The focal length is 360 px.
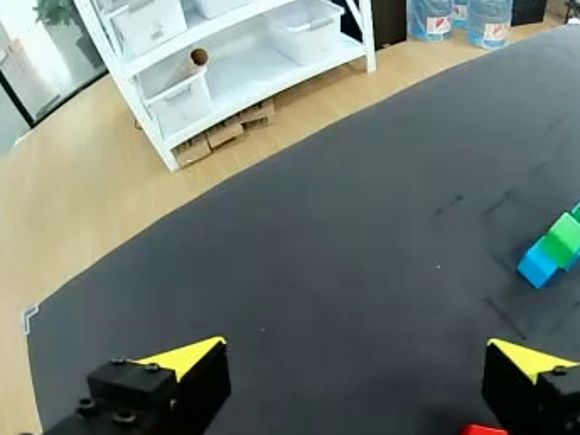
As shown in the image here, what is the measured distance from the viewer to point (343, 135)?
1.391ft

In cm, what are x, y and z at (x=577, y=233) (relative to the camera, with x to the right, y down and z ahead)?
(23.2, 1.4, 22.0)

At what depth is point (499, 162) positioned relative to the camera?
34.8 cm

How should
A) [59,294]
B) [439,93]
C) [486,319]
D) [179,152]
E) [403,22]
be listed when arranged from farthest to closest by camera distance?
1. [403,22]
2. [179,152]
3. [439,93]
4. [59,294]
5. [486,319]

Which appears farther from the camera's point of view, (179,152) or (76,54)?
(76,54)

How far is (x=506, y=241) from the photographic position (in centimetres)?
29.4

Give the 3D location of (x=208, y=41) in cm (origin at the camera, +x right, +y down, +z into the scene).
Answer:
(-45.6, -89.8, 165.0)

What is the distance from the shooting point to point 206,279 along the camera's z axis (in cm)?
35.2

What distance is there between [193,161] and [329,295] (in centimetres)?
139.7

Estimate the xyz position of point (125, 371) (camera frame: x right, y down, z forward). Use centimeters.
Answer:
(-4.3, 3.8, 7.7)

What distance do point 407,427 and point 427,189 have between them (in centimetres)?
23.6

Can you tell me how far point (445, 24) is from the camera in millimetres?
1672

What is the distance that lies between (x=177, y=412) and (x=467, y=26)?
2.238 metres

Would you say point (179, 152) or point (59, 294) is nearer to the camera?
point (59, 294)

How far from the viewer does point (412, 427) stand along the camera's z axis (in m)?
0.229

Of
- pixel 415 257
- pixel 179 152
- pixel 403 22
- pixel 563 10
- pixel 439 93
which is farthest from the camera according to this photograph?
pixel 563 10

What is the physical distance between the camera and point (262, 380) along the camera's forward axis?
0.922ft

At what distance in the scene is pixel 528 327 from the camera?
243mm

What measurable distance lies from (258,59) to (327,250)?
1.559m

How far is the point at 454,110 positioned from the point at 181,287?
0.392 metres

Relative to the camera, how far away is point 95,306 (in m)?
0.364

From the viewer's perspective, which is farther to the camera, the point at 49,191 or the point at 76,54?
the point at 76,54

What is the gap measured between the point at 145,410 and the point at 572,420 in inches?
3.62
